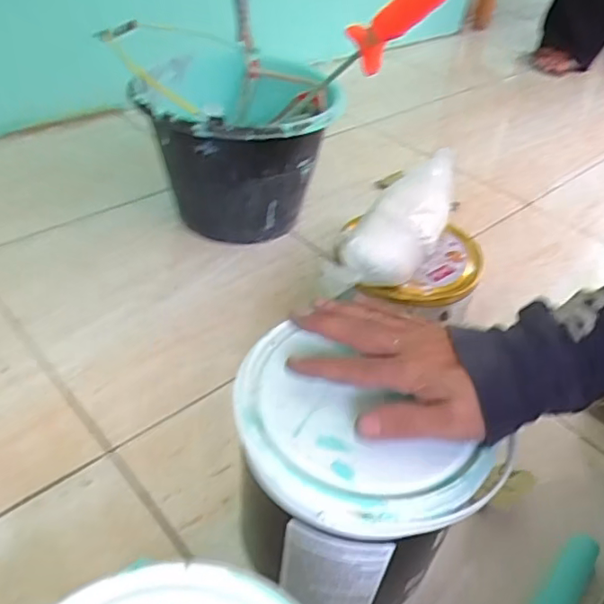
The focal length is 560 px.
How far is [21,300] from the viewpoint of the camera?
0.703 meters

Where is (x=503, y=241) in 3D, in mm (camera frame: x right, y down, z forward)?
(326, -98, 903)

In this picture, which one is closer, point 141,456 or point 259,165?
point 141,456

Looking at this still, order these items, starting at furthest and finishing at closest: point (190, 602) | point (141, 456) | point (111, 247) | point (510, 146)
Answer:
point (510, 146)
point (111, 247)
point (141, 456)
point (190, 602)

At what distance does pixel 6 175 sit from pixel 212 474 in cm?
72.0

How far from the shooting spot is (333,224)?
0.870 m

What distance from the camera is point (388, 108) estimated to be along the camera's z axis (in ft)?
4.209

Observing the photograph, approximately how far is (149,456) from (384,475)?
28.8cm

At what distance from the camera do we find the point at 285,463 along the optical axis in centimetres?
33.8

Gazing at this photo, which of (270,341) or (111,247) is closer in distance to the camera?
(270,341)

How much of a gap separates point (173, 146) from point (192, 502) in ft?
1.445

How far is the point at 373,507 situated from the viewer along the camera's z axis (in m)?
0.323

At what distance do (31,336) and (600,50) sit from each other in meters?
1.933

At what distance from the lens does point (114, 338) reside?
0.669 meters

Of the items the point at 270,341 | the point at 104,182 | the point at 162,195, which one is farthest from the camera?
the point at 104,182

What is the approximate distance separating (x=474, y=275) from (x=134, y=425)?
0.442 m

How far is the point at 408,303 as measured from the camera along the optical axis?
0.666 m

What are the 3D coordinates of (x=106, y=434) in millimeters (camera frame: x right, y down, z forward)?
(-198, 134, 565)

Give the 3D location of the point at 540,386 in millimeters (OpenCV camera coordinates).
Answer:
(145, 51, 339)

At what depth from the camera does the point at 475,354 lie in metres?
0.351

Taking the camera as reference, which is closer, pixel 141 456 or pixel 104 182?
pixel 141 456

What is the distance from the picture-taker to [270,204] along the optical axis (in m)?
0.780

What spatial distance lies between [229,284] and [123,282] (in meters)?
0.140
